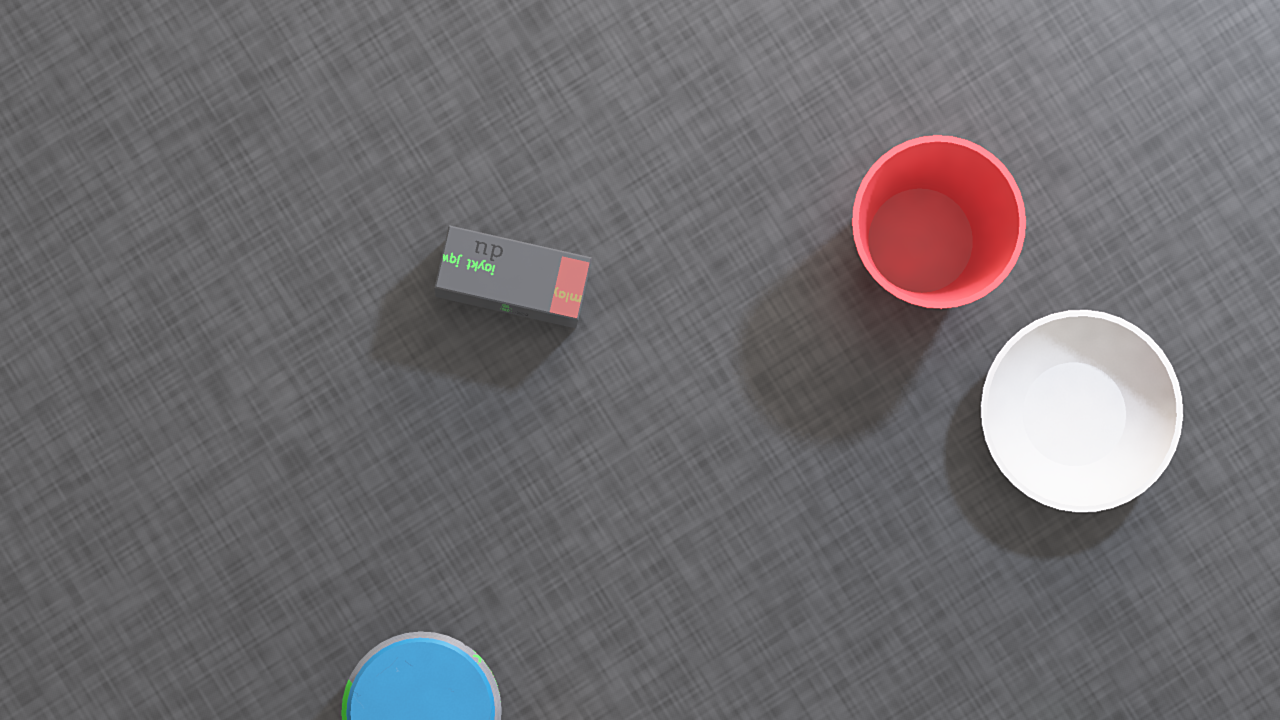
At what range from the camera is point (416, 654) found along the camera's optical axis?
1851mm

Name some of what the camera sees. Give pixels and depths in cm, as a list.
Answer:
- box (512,276): 193.2 cm

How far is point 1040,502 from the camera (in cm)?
195.1

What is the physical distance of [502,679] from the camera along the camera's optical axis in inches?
77.34

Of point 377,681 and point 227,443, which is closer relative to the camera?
point 377,681

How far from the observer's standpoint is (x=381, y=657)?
1.850 meters

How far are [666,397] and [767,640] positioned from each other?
5.24 inches

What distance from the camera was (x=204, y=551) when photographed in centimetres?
196.4

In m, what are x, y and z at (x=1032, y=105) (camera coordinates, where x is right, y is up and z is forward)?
(0.201, 0.130, 1.997)

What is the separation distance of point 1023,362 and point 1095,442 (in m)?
0.055

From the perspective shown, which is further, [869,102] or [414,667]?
[869,102]

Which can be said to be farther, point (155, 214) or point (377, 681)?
point (155, 214)

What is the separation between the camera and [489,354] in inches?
77.84

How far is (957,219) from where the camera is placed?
1987 millimetres

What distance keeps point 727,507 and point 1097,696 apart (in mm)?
210

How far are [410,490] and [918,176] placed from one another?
0.988 ft

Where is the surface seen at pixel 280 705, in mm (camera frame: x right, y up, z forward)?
(-181, -174, 1959)

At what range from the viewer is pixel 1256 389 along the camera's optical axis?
199.0 cm
